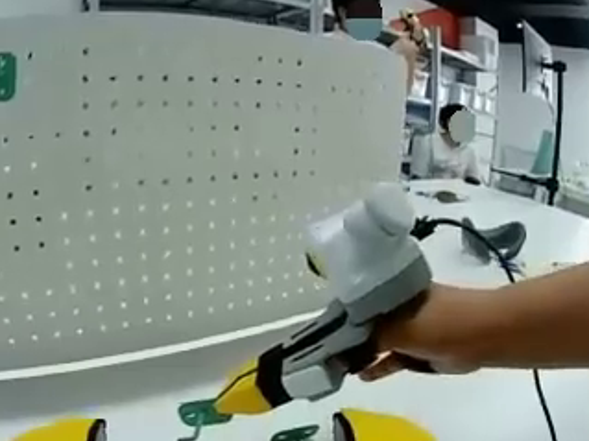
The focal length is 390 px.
Measured from the camera, the spot at pixel (137, 8) is 227.2 centimeters away.
The distance from the camera to the spot at pixel (63, 266) is 33.1 centimeters.
In this image, the depth of the spot at pixel (4, 82) is roughly 25.6 centimeters.
A straight line from the spot at pixel (137, 8) to the spot at pixel (48, 303) would be 262.4 centimeters long.
Along the camera's viewing axis, the spot at pixel (246, 133) is 40.8 centimeters out.
The depth of the spot at pixel (48, 303) is 32.9 centimeters.
The spot at pixel (327, 196) has a depth from the camera of 49.6 centimeters.
In this image, the depth of the spot at pixel (327, 329) is roughly 27.7 centimeters.
